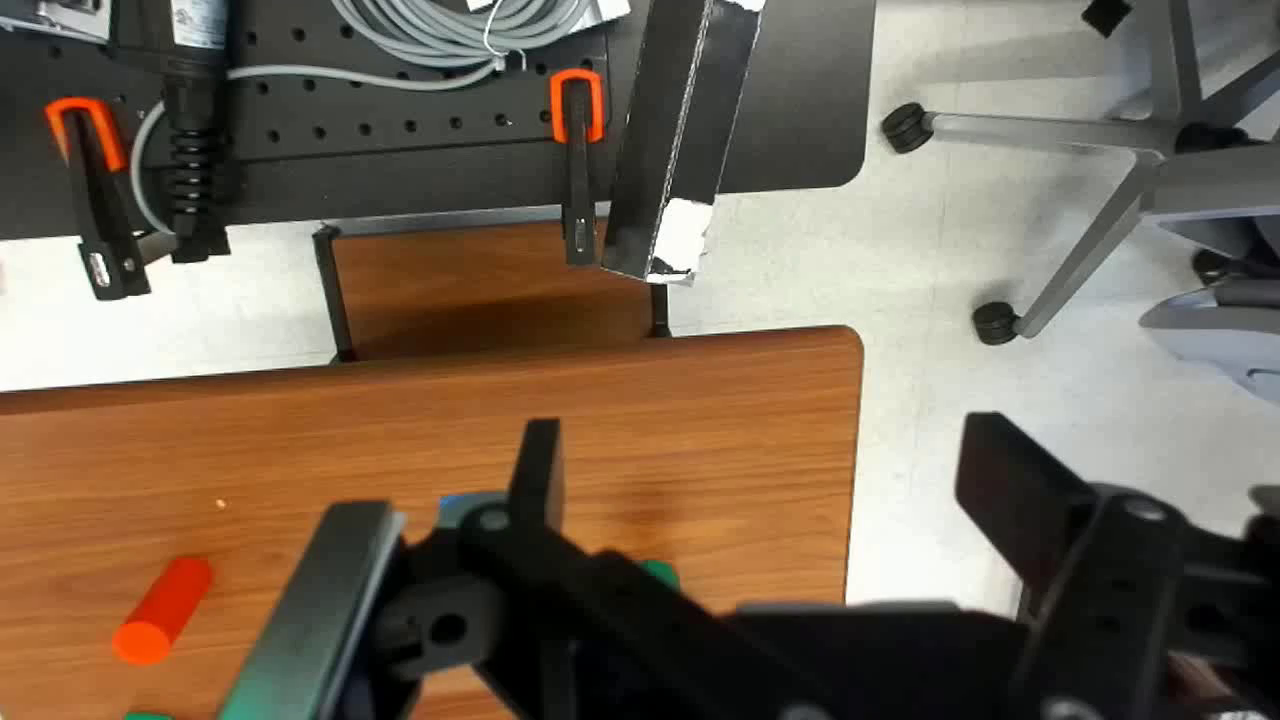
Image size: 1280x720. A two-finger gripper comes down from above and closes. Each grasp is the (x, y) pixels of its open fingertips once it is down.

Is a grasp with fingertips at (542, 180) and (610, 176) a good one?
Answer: Yes

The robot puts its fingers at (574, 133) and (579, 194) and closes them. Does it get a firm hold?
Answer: No

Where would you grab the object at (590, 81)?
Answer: [[546, 163], [607, 165]]

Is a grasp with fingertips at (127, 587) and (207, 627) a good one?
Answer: Yes

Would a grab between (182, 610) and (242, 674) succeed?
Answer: No

